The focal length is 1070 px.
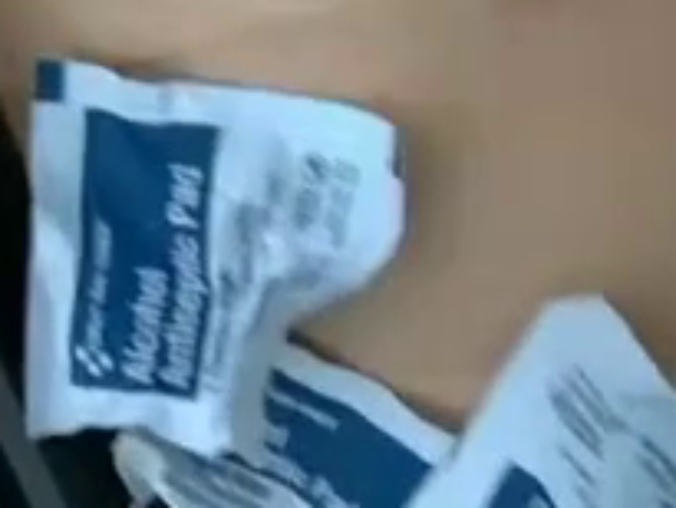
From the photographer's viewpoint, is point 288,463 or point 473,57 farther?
point 288,463

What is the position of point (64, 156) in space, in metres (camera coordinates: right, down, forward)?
(-0.034, -0.012, 0.132)

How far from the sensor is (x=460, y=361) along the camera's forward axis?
0.135 m

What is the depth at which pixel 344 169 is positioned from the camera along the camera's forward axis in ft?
0.414

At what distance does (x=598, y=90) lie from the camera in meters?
0.116

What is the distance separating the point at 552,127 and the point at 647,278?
0.020 m

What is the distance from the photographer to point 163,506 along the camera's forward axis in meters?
0.161

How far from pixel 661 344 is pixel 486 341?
0.019 metres

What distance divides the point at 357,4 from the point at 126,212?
1.45 inches

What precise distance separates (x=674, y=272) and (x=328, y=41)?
0.044m

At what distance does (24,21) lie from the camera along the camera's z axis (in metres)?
0.131

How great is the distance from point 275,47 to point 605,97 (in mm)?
35

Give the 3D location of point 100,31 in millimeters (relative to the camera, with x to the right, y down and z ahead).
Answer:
(-29, -27, 129)

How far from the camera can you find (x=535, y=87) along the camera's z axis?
117mm

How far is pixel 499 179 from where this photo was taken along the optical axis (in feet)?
0.403

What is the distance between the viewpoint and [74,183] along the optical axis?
0.132 metres

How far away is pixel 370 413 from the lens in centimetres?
14.1

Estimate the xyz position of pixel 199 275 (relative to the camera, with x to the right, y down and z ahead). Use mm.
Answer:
(-17, 3, 132)

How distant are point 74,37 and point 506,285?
0.059 m
